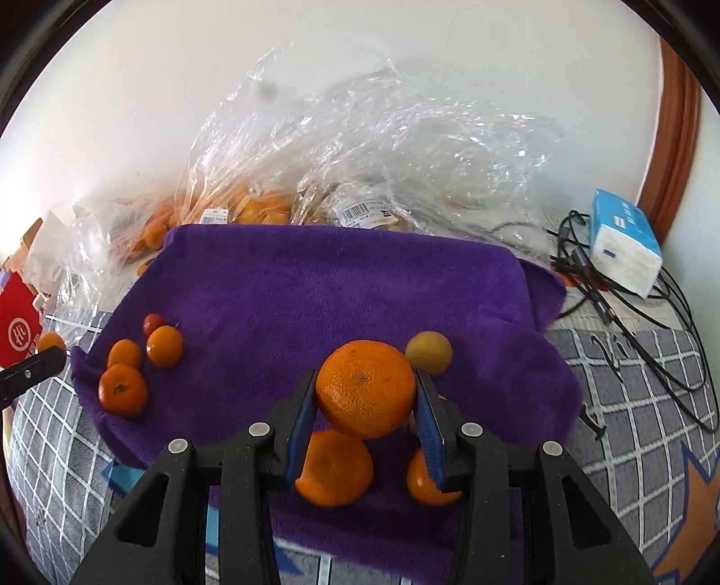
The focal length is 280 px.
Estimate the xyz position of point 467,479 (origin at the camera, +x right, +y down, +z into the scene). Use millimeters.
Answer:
(29, 48, 63)

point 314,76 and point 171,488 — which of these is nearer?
point 171,488

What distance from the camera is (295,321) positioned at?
0.200 metres

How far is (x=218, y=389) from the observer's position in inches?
6.47

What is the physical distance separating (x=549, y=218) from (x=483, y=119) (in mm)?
176

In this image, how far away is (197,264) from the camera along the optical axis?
0.240m

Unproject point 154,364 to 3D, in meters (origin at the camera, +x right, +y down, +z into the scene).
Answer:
(-0.174, 0.047, 0.177)

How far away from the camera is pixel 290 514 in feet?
0.349

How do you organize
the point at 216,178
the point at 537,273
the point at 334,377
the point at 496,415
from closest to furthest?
the point at 334,377, the point at 496,415, the point at 537,273, the point at 216,178

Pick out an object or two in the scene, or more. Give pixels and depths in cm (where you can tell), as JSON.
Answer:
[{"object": "yellowish-green round fruit", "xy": [429, 353], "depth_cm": 15.3}, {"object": "towel", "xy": [342, 287], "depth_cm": 21.7}, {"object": "grid-pattern cover", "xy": [629, 382]}]

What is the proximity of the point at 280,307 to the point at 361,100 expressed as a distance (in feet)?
0.763

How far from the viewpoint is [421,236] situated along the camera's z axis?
8.08 inches

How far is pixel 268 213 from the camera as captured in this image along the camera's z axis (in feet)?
0.895

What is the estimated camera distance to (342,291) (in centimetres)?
21.5

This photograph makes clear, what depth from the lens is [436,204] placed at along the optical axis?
0.800 ft

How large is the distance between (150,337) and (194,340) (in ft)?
0.124

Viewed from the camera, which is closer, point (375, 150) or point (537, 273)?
point (537, 273)

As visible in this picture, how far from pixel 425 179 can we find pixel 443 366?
0.619 ft
